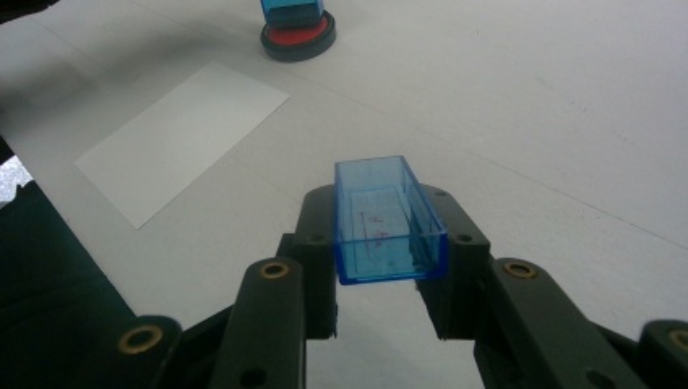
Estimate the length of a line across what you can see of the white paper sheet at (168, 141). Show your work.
Real size: about 14.4 cm
Opposite edges: (105, 196), (244, 76)
Size in the image = sqrt((244 - 105)^2 + (196 - 76)^2) = 184 px
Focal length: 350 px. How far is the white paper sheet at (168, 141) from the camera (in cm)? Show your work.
Distance = focal length * real size / size in the image = 350 * 14.4 / 184 = 27.4 cm
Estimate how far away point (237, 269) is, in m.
0.201
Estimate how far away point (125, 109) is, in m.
0.306
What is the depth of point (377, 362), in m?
0.162
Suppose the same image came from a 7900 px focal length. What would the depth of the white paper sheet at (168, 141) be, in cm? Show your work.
Distance = focal length * real size / size in the image = 7900 * 14.4 / 184 = 618.3 cm
